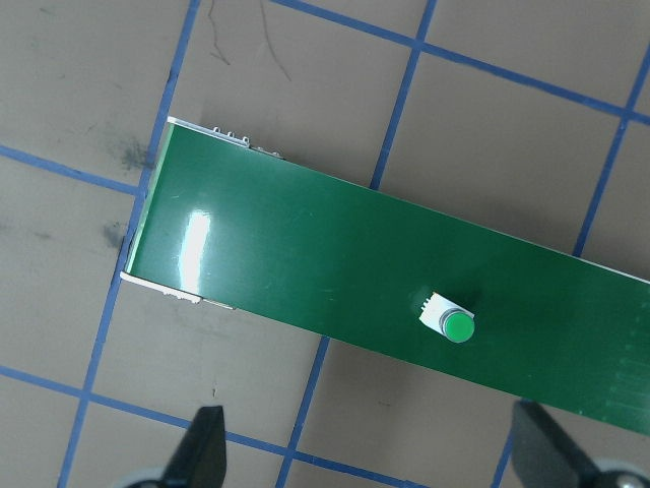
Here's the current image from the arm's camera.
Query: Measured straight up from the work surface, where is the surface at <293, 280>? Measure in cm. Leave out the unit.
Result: 6.8
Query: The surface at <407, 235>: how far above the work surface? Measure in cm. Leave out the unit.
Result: 6.8
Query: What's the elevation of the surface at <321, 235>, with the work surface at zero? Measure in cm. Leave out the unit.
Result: 6.8
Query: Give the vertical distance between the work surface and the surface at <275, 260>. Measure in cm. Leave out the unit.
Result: 6.8
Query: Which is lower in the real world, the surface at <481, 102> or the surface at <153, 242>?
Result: surface at <481, 102>
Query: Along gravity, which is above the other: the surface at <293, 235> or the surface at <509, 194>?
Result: surface at <293, 235>
